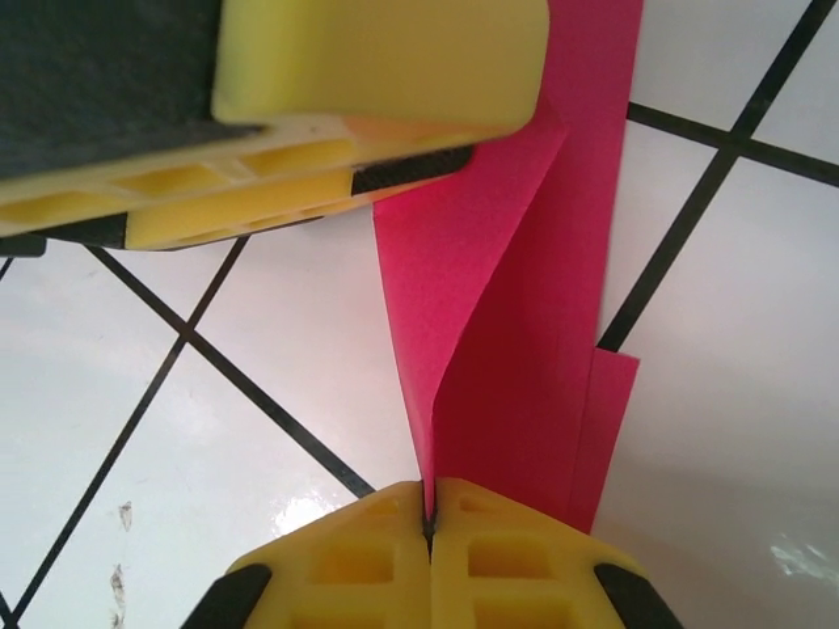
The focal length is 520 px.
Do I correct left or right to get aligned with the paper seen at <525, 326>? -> right
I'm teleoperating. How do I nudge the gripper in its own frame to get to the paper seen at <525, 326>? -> right by 0.019 m, up by 0.024 m, forward by 0.025 m
